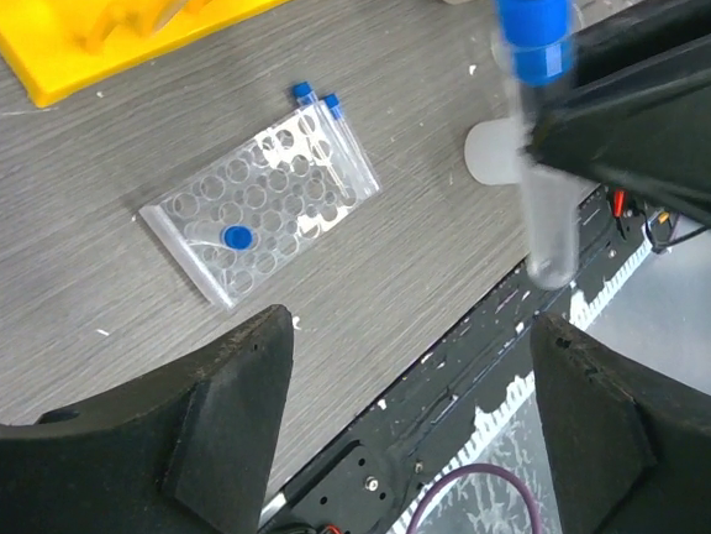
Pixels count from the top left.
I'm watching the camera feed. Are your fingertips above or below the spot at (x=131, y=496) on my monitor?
above
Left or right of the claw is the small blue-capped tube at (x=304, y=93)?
left
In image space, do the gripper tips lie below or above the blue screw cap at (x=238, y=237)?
below
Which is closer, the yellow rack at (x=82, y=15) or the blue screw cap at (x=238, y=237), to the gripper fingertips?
the blue screw cap
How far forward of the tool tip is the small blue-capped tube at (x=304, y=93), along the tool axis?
9.6 inches
